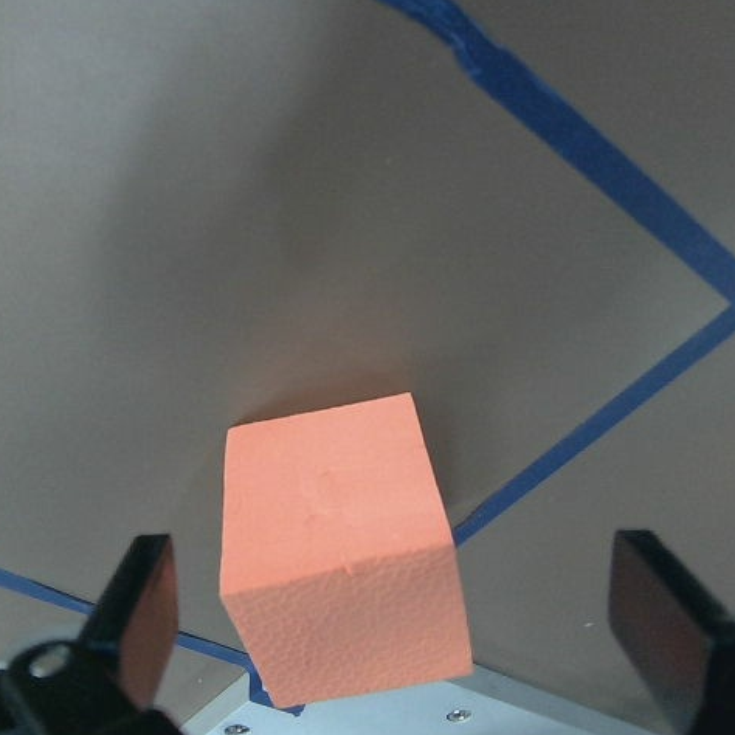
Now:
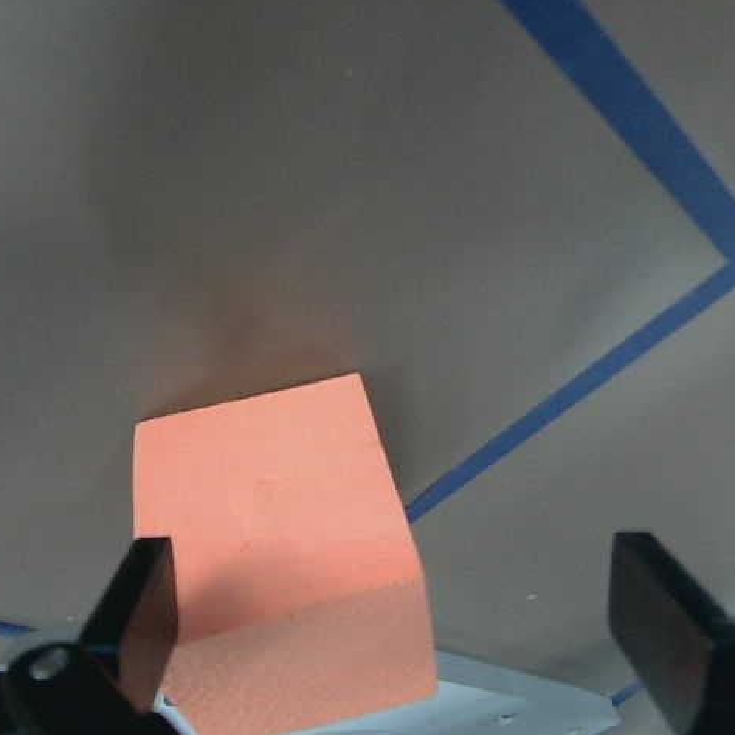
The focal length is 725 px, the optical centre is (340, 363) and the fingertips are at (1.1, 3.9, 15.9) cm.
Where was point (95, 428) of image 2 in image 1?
[194, 431]
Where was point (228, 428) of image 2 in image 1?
[302, 433]
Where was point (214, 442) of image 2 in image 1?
[289, 443]
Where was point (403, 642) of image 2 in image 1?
[439, 609]
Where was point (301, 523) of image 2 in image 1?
[357, 503]
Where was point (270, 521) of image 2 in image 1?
[331, 502]
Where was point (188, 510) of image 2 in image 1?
[267, 494]
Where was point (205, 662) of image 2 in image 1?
[274, 607]
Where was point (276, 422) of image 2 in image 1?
[341, 428]
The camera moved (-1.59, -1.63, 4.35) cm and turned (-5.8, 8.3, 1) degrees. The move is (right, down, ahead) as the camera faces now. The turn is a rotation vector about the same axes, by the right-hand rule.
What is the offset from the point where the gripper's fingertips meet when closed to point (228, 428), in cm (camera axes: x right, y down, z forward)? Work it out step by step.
Same point in image 1: (302, 433)
Lens distortion: small
With the camera's turn undone = (302, 433) rotated by (5.8, -8.3, -1) degrees = (196, 361)
Shift in y = 361 - 428 = -67 px
Pixels from centre = 361 - 363 = -2 px
Depth = (focal length × move down - pixels from centre × move ahead) / shift = (725 × (-1.63) - (-2) × 4.35) / (-67) = (-1181.75 - (-8.7)) / (-67) = -1173.05 / (-67) = 17.5 cm
Right of the camera = (x - centre x) × depth / focal length = (228 - 340) × 17.5 / 725 = -2.7 cm
Down from the camera = (y - centre y) × depth / focal length = (428 - 363) × 17.5 / 725 = 1.6 cm
Offset = (right, down, depth) - fingertips = (-2.7, 1.6, 17.5) - (1.1, 3.9, 15.9) = (-3.8, -2.3, 1.6) cm
Is that point where the fingertips would close? no
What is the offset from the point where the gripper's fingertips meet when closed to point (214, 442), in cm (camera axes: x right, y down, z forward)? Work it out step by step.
Same point in image 1: (289, 443)
Lens distortion: small
With the camera's turn undone = (289, 443) rotated by (5.8, -8.3, -1) degrees = (183, 372)
Shift in y = 372 - 442 = -70 px
Pixels from centre = 372 - 363 = 9 px
Depth = (focal length × move down - pixels from centre × move ahead) / shift = (725 × (-1.63) - 9 × 4.35) / (-70) = (-1181.75 - 39.15) / (-70) = -1220.9 / (-70) = 17.4 cm
Right of the camera = (x - centre x) × depth / focal length = (214 - 340) × 17.4 / 725 = -3.0 cm
Down from the camera = (y - centre y) × depth / focal length = (442 - 363) × 17.4 / 725 = 1.9 cm
Offset = (right, down, depth) - fingertips = (-3.0, 1.9, 17.4) - (1.1, 3.9, 15.9) = (-4.1, -2.0, 1.5) cm
Is that point where the fingertips would close? no
